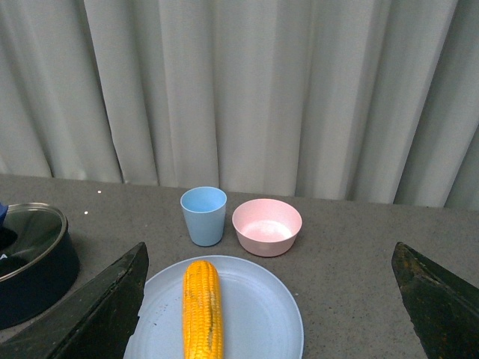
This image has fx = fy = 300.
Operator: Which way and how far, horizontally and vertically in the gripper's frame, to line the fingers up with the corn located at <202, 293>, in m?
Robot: left: 0.055m and down: 0.234m
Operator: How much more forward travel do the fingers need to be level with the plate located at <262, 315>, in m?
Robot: roughly 0.177m
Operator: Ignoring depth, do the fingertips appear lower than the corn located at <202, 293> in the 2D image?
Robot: no
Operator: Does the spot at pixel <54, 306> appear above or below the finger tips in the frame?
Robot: below
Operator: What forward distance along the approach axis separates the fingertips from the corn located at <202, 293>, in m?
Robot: roughly 0.175m
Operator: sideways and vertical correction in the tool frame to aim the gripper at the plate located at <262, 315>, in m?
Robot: right: 0.021m and down: 0.280m
